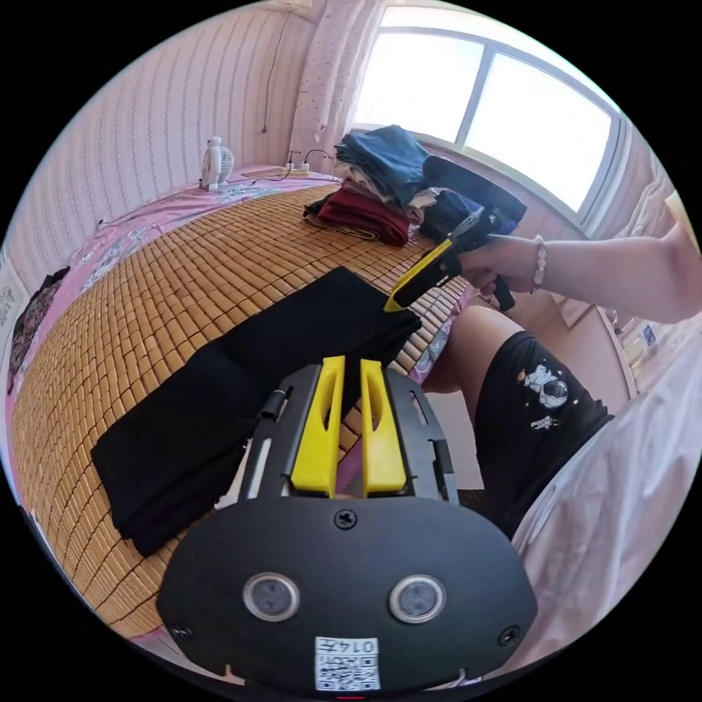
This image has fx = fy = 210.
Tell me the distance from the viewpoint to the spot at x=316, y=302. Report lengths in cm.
~31.6 centimeters.

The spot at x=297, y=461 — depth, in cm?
~6.6 centimeters.

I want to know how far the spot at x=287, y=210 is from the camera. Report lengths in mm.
~564 millimeters.

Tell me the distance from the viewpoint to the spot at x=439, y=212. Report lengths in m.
~0.506 meters.

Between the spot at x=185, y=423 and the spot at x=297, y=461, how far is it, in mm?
~213 millimeters.

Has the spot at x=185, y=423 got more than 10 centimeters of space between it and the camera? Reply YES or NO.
YES.

